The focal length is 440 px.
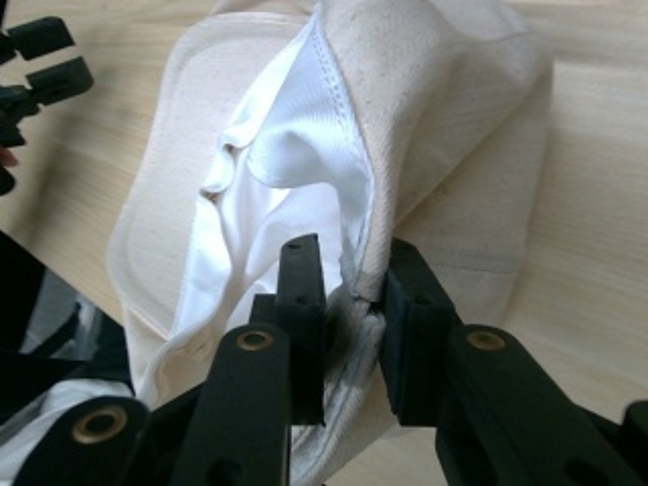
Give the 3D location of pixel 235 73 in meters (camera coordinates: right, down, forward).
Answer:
(-0.055, -0.105, 0.271)

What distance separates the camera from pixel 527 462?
49 mm

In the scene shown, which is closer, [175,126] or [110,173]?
[175,126]

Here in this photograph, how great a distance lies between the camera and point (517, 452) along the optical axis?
51 millimetres

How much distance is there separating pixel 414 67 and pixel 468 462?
74 mm

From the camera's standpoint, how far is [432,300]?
77 millimetres

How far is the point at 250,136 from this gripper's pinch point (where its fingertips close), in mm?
164

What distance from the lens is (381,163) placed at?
88 mm

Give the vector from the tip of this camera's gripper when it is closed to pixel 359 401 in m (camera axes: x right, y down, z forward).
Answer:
(0.003, 0.026, -0.023)

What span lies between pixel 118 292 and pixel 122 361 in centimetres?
13.8

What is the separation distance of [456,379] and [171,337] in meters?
0.224

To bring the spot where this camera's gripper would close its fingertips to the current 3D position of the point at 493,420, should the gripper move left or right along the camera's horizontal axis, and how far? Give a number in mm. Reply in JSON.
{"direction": "right", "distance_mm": 17}

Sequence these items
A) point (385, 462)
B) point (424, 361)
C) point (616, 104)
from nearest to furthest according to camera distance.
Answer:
point (424, 361), point (616, 104), point (385, 462)

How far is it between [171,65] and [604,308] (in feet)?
0.946

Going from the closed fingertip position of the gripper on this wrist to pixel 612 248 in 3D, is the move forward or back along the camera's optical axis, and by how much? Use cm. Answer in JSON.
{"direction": "forward", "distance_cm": 5.1}

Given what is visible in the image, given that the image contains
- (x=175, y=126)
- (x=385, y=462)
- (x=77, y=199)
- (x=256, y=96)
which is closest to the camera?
(x=385, y=462)

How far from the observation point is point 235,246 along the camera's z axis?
0.808 feet

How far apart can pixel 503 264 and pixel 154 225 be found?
0.735ft

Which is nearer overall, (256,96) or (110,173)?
(256,96)

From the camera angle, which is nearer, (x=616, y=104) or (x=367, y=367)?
(x=367, y=367)

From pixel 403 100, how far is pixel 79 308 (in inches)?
62.60

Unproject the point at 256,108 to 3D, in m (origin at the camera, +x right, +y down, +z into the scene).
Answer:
(-0.040, -0.079, 0.256)

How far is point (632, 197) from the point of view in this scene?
0.162m

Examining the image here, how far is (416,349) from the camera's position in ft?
0.251

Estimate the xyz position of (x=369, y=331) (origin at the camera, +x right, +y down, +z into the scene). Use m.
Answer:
(0.009, 0.018, 0.088)

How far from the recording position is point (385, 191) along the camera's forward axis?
0.087 metres

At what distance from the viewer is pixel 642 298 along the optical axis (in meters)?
0.158
